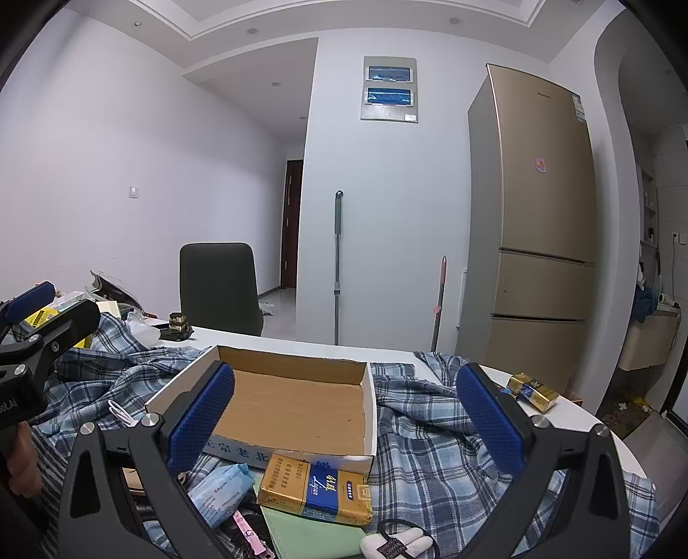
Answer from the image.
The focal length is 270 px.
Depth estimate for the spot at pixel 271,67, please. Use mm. 1614 mm
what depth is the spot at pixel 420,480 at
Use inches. 7.7 in
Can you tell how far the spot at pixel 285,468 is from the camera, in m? 0.176 m
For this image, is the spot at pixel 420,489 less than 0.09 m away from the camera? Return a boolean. false
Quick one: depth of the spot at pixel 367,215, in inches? 54.7 in
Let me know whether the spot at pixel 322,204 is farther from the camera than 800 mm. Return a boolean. true
